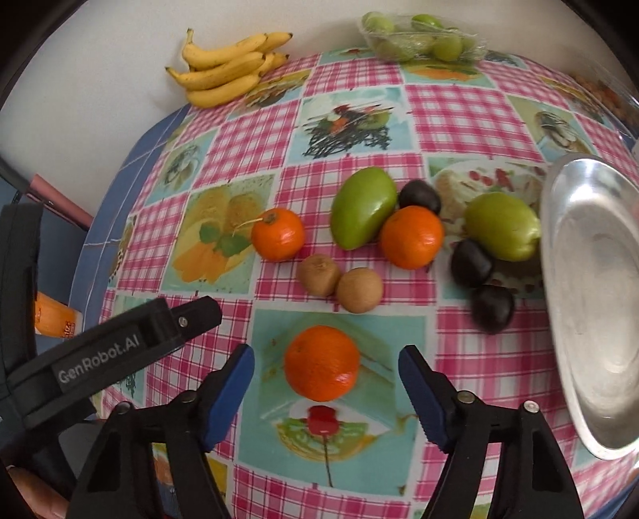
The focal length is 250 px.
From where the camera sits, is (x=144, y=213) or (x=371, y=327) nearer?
(x=371, y=327)

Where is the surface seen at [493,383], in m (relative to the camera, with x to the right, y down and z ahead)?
(0.099, 0.059, 0.109)

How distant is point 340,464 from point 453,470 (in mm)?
103

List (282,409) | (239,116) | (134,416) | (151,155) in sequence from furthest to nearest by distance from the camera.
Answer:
(151,155)
(239,116)
(282,409)
(134,416)

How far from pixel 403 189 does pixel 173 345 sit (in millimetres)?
147

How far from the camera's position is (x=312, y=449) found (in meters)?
0.127

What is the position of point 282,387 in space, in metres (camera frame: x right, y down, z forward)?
(-0.026, 0.069, 0.146)

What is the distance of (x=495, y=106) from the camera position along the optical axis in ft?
0.536

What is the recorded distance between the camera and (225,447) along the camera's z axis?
0.461 ft

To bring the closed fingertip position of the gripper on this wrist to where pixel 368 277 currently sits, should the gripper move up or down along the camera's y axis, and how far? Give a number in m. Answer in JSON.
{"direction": "up", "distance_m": 0.038}

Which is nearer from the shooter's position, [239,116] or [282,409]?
[282,409]

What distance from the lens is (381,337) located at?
14.0 centimetres

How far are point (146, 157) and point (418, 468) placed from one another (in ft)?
2.073

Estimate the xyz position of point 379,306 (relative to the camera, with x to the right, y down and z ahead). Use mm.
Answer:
(34, 15, 146)

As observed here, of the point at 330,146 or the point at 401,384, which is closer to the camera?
the point at 401,384

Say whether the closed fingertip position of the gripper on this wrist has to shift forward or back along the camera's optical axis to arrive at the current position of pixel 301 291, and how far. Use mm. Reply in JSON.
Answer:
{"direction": "forward", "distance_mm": 35}

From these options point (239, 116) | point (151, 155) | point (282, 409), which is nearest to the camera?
point (282, 409)

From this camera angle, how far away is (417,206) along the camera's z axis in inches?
5.02

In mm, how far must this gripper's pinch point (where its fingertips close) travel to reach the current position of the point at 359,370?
27

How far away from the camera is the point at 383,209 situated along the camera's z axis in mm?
136

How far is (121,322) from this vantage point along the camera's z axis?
0.064 m

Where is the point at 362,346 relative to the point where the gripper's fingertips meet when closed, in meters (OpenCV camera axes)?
(0.022, 0.002, 0.012)

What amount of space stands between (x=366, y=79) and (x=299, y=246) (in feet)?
0.814

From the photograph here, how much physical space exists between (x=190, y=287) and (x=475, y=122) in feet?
1.021

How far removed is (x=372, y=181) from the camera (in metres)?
0.137

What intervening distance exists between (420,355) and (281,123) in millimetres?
272

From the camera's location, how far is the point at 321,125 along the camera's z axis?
21.7 centimetres
